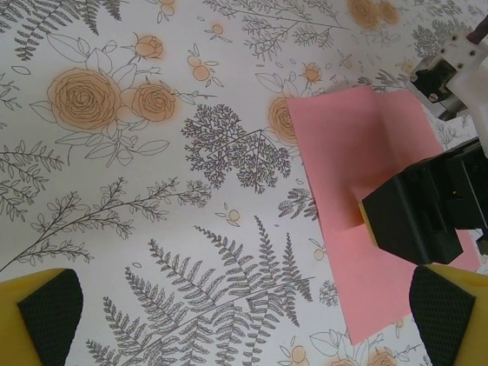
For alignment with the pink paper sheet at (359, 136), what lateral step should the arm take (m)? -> 0.105 right
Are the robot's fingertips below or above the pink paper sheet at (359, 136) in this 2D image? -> below
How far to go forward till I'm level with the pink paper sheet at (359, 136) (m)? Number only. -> 0.209
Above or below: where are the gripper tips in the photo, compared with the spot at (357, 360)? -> above
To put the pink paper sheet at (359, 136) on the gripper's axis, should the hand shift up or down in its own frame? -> down
